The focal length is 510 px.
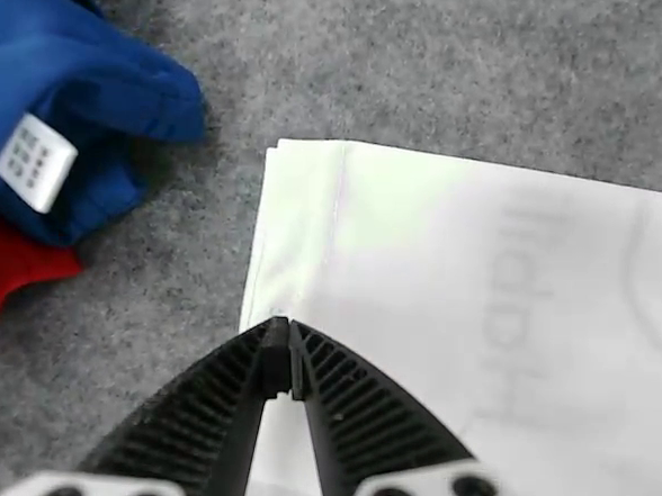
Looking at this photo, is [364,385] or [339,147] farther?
[339,147]

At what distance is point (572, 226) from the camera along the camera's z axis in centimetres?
15.4

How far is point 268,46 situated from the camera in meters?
0.149

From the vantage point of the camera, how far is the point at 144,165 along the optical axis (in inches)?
5.70

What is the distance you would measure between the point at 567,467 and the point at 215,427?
11.1 centimetres

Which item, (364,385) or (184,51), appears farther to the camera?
(184,51)

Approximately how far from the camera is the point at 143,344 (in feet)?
0.467

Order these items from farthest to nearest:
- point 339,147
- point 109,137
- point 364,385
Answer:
1. point 339,147
2. point 109,137
3. point 364,385

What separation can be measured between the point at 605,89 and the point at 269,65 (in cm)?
10.0

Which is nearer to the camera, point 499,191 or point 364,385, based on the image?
point 364,385

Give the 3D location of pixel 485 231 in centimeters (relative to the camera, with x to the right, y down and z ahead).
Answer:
(4.5, -0.5, 15.2)

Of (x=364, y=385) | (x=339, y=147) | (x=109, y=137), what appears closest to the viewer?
(x=364, y=385)

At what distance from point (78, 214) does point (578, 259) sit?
13.9cm

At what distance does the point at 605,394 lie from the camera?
0.152 metres

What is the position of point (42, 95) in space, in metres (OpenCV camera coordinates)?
(-0.054, -0.029, 0.094)

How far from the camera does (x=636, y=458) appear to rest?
0.152 metres

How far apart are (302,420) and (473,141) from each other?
0.308ft

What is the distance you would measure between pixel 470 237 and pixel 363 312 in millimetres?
38

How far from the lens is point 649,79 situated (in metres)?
0.158

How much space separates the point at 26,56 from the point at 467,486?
10.6 cm

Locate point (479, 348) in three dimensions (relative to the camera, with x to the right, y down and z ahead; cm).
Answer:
(4.2, 2.9, 15.0)

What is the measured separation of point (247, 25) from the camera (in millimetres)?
149

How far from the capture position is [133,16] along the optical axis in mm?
146
